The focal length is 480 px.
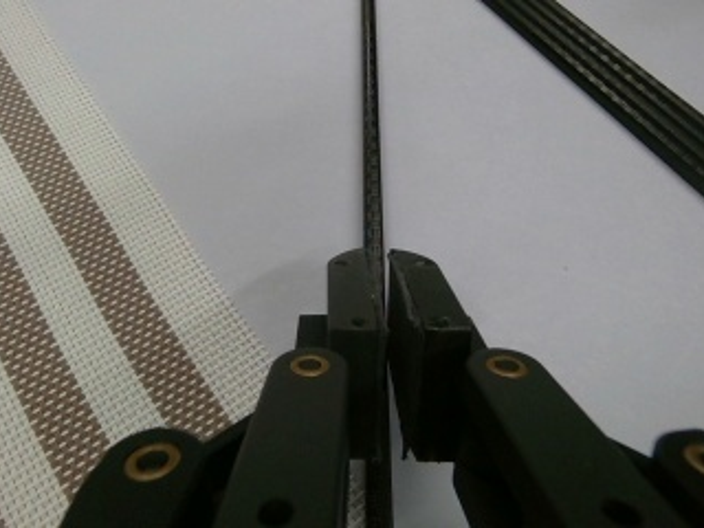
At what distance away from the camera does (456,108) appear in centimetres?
14.6

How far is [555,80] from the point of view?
0.508 feet

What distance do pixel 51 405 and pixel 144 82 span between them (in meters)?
0.09

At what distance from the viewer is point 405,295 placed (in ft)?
0.28

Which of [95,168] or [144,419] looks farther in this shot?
[95,168]

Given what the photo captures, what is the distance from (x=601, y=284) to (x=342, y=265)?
75 mm

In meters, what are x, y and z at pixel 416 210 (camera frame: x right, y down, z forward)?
(0.017, -0.015, 0.130)

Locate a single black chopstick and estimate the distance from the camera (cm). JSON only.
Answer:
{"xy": [372, 133], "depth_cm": 13.7}

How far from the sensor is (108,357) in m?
0.10

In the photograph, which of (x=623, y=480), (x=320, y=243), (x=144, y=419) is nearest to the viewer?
(x=623, y=480)

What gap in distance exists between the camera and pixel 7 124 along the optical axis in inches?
5.07

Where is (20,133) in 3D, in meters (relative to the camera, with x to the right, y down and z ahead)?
(-0.091, -0.036, 0.128)

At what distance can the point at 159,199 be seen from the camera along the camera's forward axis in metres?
0.12

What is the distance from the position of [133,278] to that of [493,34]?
138 millimetres

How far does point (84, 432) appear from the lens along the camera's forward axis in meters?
0.10

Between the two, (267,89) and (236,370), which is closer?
(236,370)

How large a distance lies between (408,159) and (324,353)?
7.9cm

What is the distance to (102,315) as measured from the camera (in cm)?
10.9
